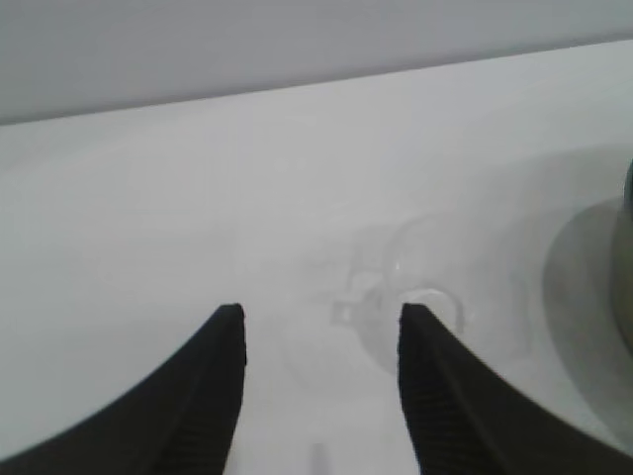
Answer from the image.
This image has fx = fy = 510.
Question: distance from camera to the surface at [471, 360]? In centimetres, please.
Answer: It's about 9.4 centimetres away.

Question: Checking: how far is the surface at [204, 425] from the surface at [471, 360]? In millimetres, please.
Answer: About 48 millimetres, straight-line.

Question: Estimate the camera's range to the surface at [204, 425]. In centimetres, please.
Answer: The surface at [204, 425] sits about 8.6 centimetres away.

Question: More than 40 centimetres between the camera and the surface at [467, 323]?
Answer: nope

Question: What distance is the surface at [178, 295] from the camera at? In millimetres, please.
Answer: Close to 316 millimetres.

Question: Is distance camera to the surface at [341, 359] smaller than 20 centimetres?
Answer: nope

